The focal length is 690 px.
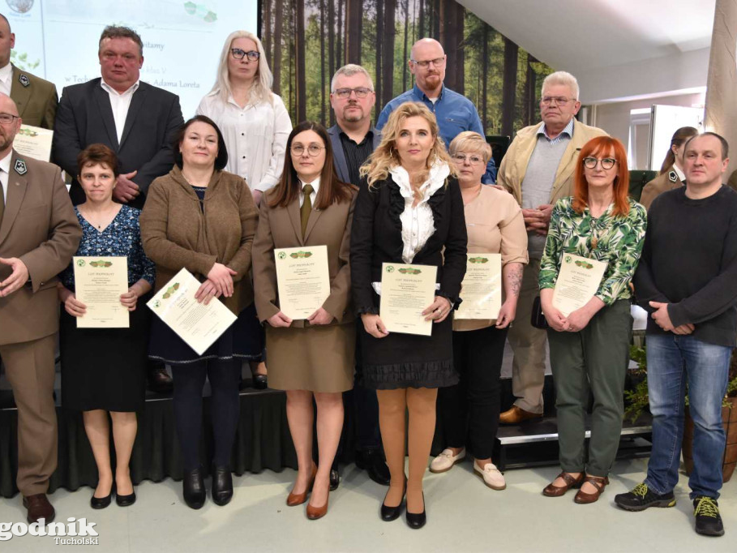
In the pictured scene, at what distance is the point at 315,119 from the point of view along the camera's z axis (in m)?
8.46

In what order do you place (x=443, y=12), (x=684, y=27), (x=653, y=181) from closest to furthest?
(x=653, y=181), (x=684, y=27), (x=443, y=12)

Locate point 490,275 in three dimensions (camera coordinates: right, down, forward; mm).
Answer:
(510, -5, 2878)

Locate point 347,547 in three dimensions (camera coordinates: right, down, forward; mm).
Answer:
(-82, 1049, 2656)

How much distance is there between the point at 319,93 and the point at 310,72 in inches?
10.8

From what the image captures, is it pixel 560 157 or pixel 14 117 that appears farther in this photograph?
pixel 560 157

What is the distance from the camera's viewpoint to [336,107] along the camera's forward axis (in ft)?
10.6

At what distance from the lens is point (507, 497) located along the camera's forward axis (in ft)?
10.1

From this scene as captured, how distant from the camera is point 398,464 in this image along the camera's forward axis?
2832 mm

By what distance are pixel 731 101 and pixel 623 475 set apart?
2416 mm

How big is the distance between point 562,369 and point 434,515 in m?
0.83

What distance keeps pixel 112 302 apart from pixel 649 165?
21.1 feet

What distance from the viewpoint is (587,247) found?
111 inches

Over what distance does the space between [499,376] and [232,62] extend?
6.35 ft

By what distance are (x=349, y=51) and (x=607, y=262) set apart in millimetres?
6576

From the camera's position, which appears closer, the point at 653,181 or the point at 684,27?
the point at 653,181

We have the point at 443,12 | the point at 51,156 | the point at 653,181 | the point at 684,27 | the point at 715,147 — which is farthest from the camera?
the point at 443,12

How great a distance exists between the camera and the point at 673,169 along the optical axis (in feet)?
12.8

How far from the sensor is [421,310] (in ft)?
8.48

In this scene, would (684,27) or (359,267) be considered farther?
(684,27)

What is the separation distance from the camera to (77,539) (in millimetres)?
2705

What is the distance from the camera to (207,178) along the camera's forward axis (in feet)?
9.30

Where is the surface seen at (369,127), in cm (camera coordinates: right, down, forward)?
(0, -72, 330)
